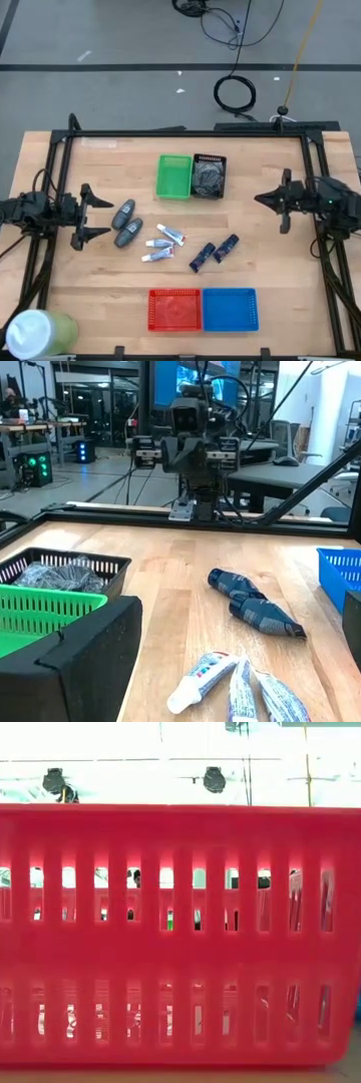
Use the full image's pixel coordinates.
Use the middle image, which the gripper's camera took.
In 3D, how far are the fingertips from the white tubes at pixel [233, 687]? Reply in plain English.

The white tubes at pixel [233, 687] is located 202 mm from the end effector's fingertips.

